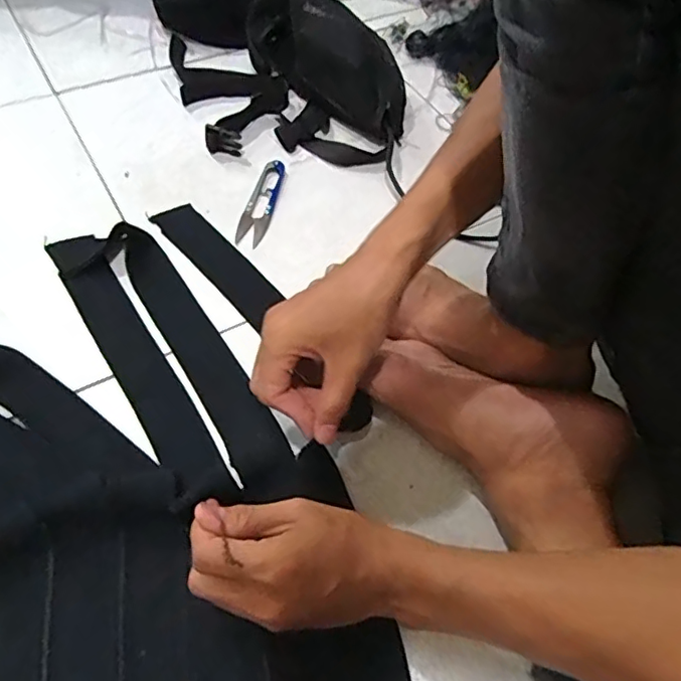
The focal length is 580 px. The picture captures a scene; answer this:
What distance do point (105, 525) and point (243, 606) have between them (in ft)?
0.383

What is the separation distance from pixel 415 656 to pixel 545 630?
0.118 meters

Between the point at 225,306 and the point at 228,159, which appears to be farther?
the point at 228,159

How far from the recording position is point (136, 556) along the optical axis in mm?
388

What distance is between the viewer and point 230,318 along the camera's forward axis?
524mm

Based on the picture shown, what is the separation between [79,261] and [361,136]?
0.334 metres

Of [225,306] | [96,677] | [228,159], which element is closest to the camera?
[96,677]

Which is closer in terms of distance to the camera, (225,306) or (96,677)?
(96,677)

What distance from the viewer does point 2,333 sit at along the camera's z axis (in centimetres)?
49.4

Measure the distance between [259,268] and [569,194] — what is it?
0.332 meters

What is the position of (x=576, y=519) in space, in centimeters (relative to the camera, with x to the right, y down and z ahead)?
(15.4, 11.6, 38.5)

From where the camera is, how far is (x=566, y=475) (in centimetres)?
40.0

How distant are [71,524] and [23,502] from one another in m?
0.041

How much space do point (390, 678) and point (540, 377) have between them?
0.762 feet

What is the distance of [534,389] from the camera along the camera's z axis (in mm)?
438

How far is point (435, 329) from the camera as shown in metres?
0.470

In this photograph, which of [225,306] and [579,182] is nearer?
[579,182]

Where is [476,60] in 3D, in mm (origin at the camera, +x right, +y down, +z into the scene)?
(171, -352, 728)

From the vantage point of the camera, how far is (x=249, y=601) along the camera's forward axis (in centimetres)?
34.0

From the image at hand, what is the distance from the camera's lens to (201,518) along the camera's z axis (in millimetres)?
358

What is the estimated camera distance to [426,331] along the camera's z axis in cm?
47.5

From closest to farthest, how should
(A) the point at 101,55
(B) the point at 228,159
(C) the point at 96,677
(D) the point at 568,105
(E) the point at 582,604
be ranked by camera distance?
(D) the point at 568,105, (E) the point at 582,604, (C) the point at 96,677, (B) the point at 228,159, (A) the point at 101,55

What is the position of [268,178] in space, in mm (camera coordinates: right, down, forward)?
(-77, -172, 614)
